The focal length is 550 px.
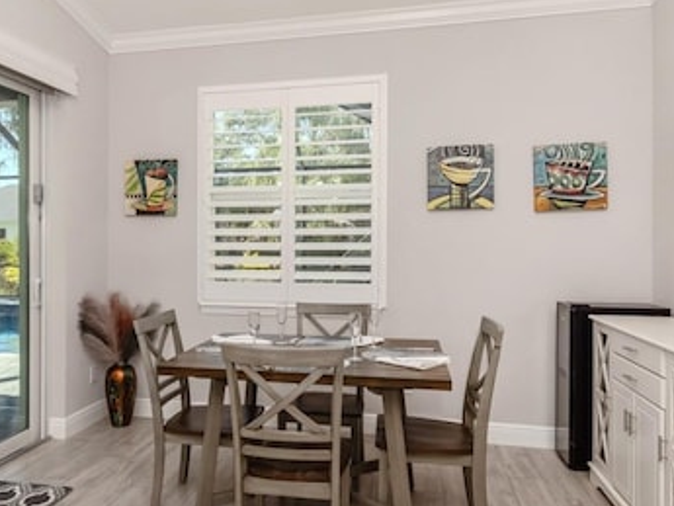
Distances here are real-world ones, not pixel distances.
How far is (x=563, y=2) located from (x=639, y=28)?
1.68 ft

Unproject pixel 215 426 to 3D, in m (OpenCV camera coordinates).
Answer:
(-0.56, 0.80, 2.48)

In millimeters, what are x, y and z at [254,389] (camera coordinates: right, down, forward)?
(-485, 797, 3152)

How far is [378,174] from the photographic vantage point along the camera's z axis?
3979 millimetres

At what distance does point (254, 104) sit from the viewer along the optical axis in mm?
4165

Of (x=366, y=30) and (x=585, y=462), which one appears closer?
(x=585, y=462)

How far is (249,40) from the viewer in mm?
4177

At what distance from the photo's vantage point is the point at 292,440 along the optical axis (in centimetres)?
215

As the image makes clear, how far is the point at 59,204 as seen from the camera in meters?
3.81

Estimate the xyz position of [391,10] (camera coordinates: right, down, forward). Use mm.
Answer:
(367, -1688, 3964)

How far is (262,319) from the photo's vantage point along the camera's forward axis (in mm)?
4106

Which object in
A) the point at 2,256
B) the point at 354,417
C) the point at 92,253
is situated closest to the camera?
the point at 354,417

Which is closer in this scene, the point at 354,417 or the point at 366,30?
the point at 354,417

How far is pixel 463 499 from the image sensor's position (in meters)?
3.00

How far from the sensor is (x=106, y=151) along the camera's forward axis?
14.2ft

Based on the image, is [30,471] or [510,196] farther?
[510,196]

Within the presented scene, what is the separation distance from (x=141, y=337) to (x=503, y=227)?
2480 mm

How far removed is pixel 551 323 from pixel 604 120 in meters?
1.39

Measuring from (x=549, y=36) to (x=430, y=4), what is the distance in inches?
32.5

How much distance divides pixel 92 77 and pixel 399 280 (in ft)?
9.08

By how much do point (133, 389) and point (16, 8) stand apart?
2.68 m

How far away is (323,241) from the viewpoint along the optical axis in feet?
13.3

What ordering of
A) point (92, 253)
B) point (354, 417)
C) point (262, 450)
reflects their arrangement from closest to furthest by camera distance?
point (262, 450) → point (354, 417) → point (92, 253)
